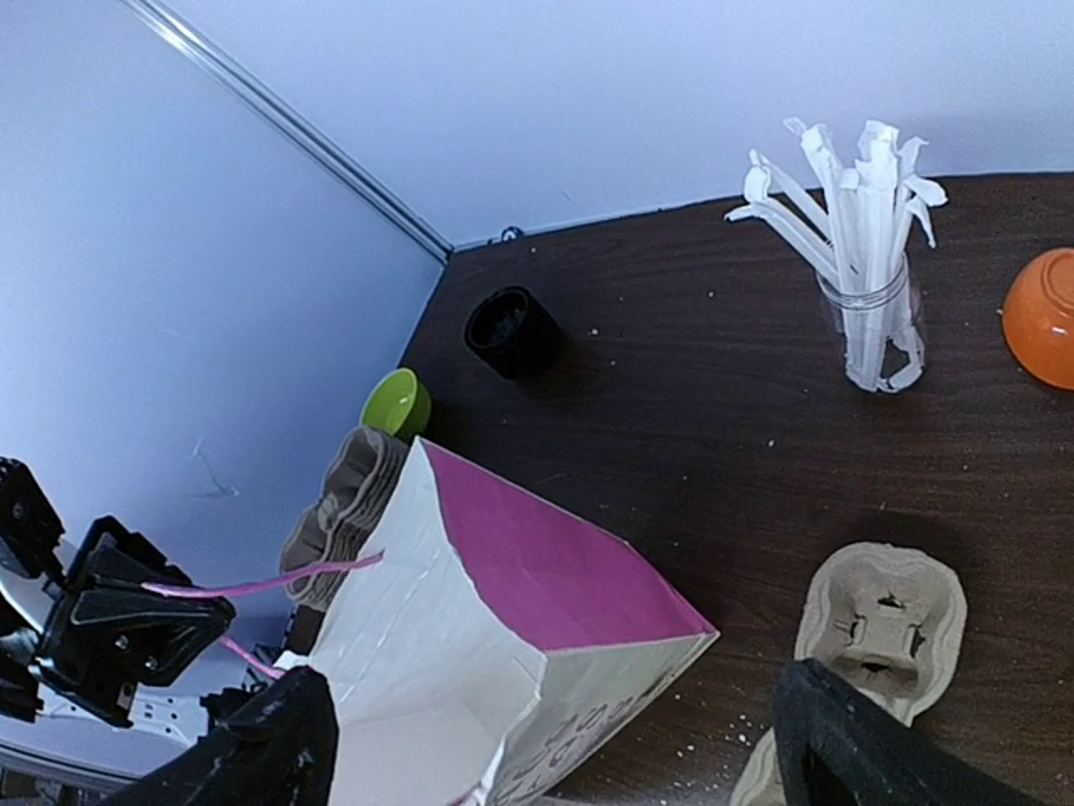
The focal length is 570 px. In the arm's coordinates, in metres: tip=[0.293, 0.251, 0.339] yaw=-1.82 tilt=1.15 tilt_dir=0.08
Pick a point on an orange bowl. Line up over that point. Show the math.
Orange bowl: at (1037, 309)
Where the gripper would land: (839, 713)
Error right in the image ≈ 0.226 m
Error up in the image ≈ 0.212 m
Image right, in the arm's axes = (cos(yaw), sin(yaw)) = (cos(-1.82), sin(-1.82)) = (-0.247, -0.969)
Image up, in the arm's axes = (-sin(yaw), cos(yaw)) = (0.969, -0.247)
Move = error right × image right + error up × image up = 0.226 × (-0.247, -0.969) + 0.212 × (0.969, -0.247) = (0.150, -0.271) m
New position = tip + move = (0.293, 0.251) + (0.150, -0.271) = (0.443, -0.020) m
Length of the move = √(0.150² + (-0.271)²) = 0.310 m
Lined up before the move (within 0.02 m)? 0.310 ≥ 0.02, so no
